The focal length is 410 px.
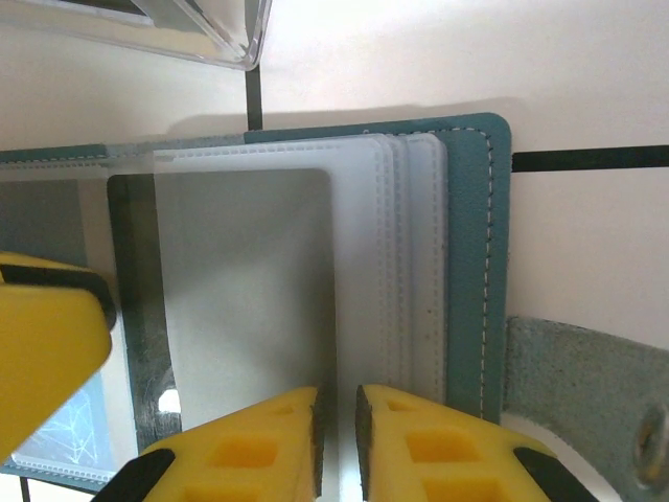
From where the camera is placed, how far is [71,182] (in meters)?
0.11

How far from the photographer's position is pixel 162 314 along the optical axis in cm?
10.0

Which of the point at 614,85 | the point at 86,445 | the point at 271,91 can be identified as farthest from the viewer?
the point at 86,445

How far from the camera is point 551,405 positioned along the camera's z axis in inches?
3.32

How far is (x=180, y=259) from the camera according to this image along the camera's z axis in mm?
96

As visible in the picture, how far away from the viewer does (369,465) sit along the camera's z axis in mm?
80

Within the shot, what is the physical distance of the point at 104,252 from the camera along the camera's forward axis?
10.5 cm

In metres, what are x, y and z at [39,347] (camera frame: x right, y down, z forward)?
(-0.053, 0.017, 0.073)

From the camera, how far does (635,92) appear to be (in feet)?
0.25

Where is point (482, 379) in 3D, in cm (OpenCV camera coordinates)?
(3.1, 2.5, 8.5)

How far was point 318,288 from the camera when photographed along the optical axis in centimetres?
8.8

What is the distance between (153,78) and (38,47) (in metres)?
0.04

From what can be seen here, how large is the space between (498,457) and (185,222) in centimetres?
7.6

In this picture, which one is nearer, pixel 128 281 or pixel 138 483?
pixel 138 483

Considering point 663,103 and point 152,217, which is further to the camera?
point 152,217

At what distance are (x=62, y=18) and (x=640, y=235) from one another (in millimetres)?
145

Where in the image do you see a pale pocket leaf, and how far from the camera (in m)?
[251, 293], 0.092 m
